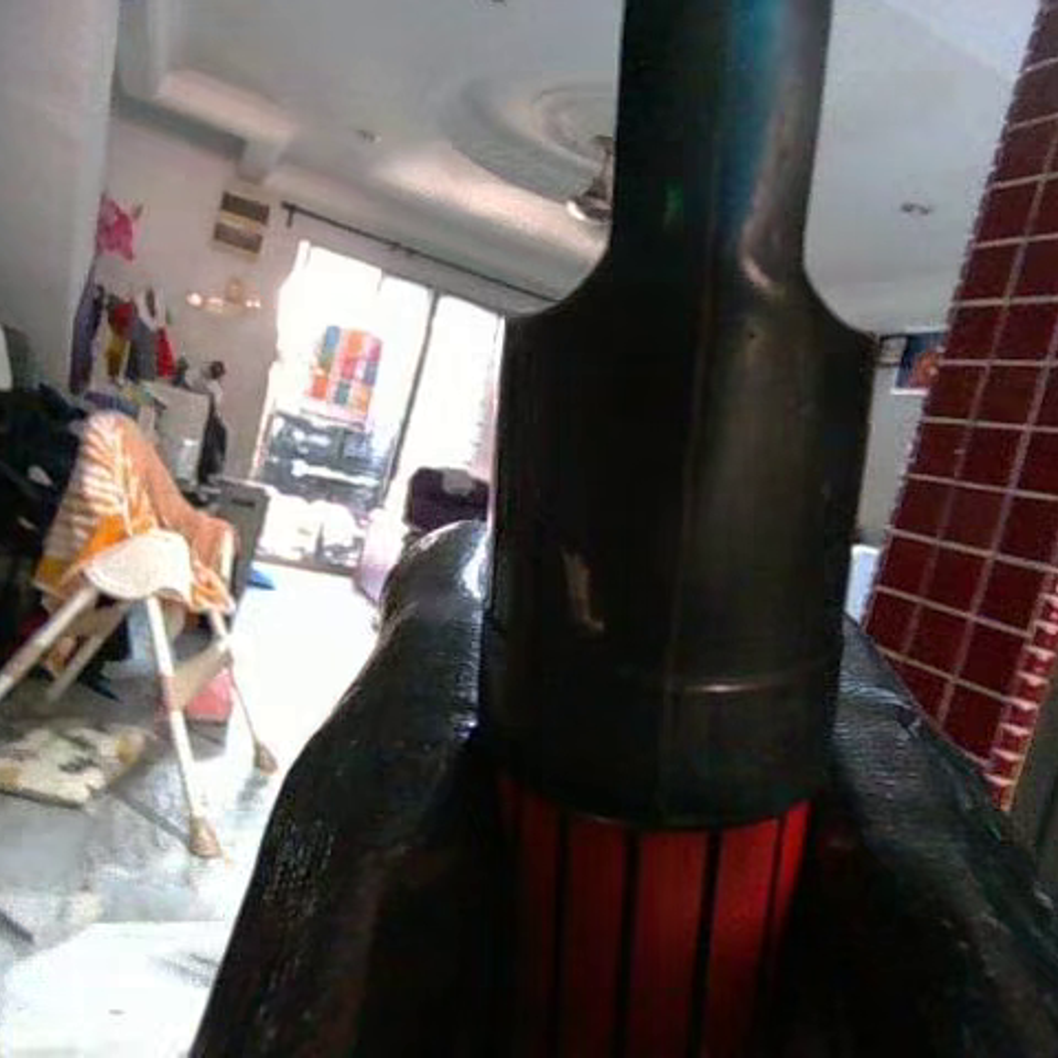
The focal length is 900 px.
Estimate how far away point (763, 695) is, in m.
0.056
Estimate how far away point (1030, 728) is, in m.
0.636
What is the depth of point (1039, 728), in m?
0.647
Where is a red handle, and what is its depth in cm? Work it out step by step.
Pixel: (655, 924)
Opposite edges: (515, 917), (778, 938)
Size in pixels = √((778 − 515)² + (938 − 917)²) = 264 px
Physical size ≈ 1.8 cm
Depth = focal length × physical size / size in pixels = 900 × 1.8 / 264 = 6.1 cm
